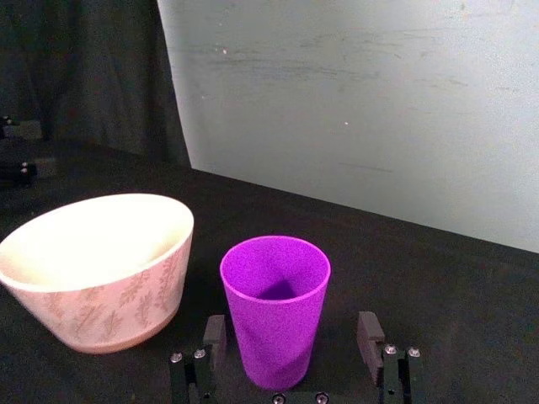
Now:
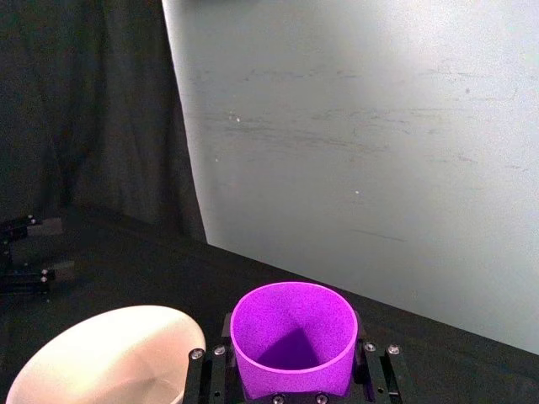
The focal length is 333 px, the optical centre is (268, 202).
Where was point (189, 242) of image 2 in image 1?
[176, 168]
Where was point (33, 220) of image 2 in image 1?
[9, 121]
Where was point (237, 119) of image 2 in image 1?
[224, 51]
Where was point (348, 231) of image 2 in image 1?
[336, 165]
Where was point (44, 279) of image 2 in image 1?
[24, 170]
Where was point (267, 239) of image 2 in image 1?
[255, 178]
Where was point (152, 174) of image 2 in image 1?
[136, 111]
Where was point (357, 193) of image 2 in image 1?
[346, 124]
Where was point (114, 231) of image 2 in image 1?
[98, 161]
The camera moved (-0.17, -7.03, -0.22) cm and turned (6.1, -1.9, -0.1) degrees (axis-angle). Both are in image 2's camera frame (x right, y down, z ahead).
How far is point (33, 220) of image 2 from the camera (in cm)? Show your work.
Match in image 1: (9, 121)
Lens distortion: small
Without the rotation = (9, 121) rotated by (-6.1, 1.9, 0.1) degrees = (31, 159)
Disparity in y = 159 - 220 = -61 px
Pixels from centre = 159 - 202 = -43 px
Depth = (focal length × move down - pixels from centre × move ahead) / disparity = (333 × (-7.03) - (-43) × (-0.22)) / (-61) = (-2340.99 - 9.46) / (-61) = -2350.45 / (-61) = 38.5 cm
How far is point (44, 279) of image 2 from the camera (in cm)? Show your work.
Match in image 1: (24, 170)
Lens distortion: small
Without the rotation = (24, 170) rotated by (-6.1, 1.9, 0.1) degrees = (42, 205)
Disparity in y = 205 - 279 = -74 px
Pixels from centre = 205 - 202 = 3 px
Depth = (focal length × move down - pixels from centre × move ahead) / disparity = (333 × (-7.03) - 3 × (-0.22)) / (-74) = (-2340.99 - (-0.66)) / (-74) = -2340.33 / (-74) = 31.6 cm
